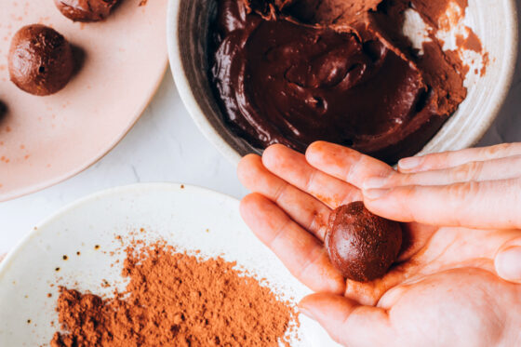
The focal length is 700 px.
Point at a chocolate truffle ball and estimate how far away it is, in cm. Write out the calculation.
Location: (362, 242)
Edge pixels: (332, 212), (388, 269)
Apparent size = √((388 - 332)² + (269 - 212)²) = 80 px
Real size ≈ 3.3 cm
Depth = focal length · real size / apparent size = 700 · 3.3 / 80 = 28.9 cm
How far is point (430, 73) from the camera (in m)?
0.324
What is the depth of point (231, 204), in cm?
33.9
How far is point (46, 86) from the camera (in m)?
0.339
